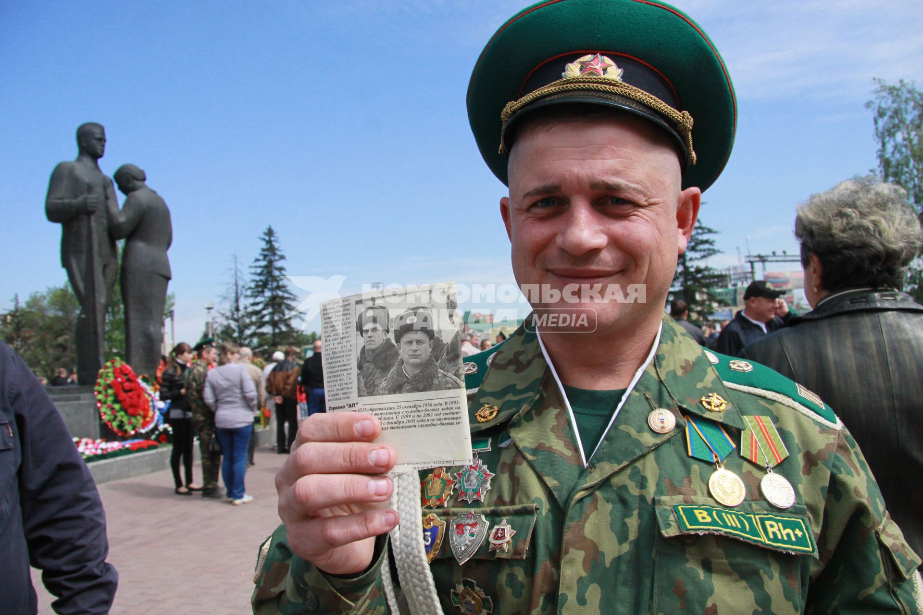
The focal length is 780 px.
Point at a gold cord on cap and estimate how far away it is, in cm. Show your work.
Position in the image: (608, 88)
Edge pixels: (508, 102), (692, 117)
Size in the image = √((692 − 508)² + (117 − 102)²) = 185 px
Actual size ≈ 15.8 cm
Distance from the camera = focal length × actual size / size in the image = 780 × 15.8 / 185 = 66.6 cm
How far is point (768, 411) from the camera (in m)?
0.695
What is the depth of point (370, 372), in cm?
57.7
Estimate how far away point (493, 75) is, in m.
0.781
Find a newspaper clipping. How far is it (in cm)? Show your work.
Position in the image: (400, 371)
Edge pixels: (363, 293), (446, 465)
Size in the image = √((446 − 363)² + (465 − 293)²) = 191 px
Actual size ≈ 13.9 cm
Distance from the camera = focal length × actual size / size in the image = 780 × 13.9 / 191 = 56.8 cm
